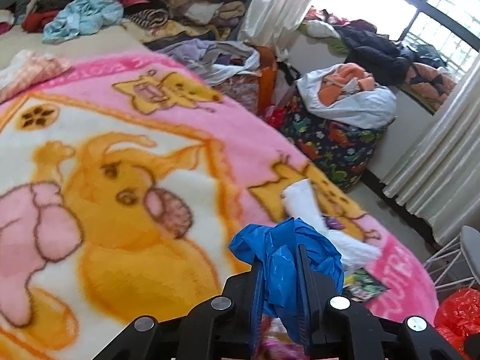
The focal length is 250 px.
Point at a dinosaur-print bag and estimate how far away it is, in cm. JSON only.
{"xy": [341, 148], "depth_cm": 112.9}
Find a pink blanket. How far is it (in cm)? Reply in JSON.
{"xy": [105, 190], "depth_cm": 23.4}
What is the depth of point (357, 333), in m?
0.063
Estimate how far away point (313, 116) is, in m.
1.122
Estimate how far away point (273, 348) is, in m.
0.157
